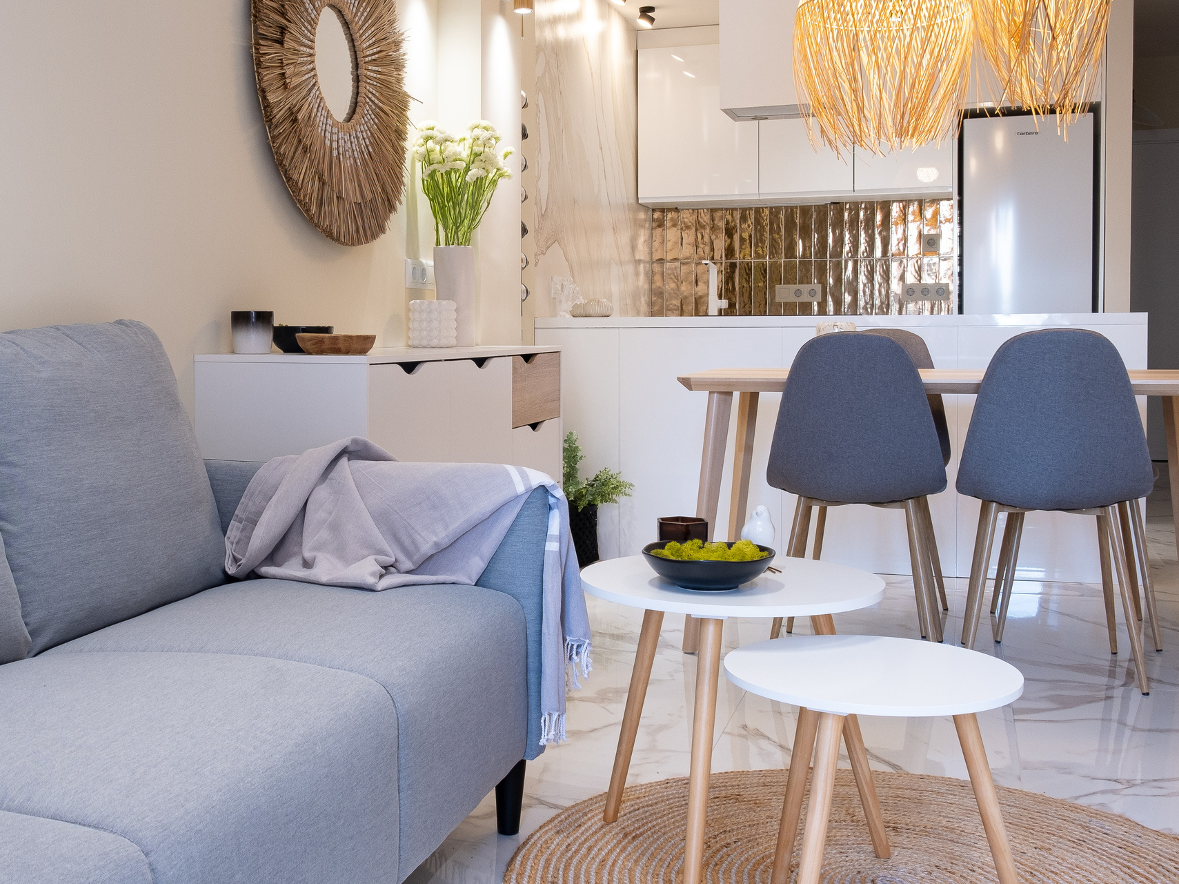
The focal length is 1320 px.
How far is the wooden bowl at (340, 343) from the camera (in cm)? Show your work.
Endpoints: (298, 343), (374, 343)
Real size ≈ 16.5 cm
Size in pixels = 374 - 298 = 76 px
Distance from the camera = focal length * real size / size in pixels = 1320 * 16.5 / 76 = 286.6 cm
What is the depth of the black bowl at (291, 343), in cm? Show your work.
Endpoints: (272, 331), (331, 331)
Real size ≈ 13.5 cm
Size in pixels = 331 - 272 = 59 px
Distance from the camera = focal length * real size / size in pixels = 1320 * 13.5 / 59 = 302.0 cm
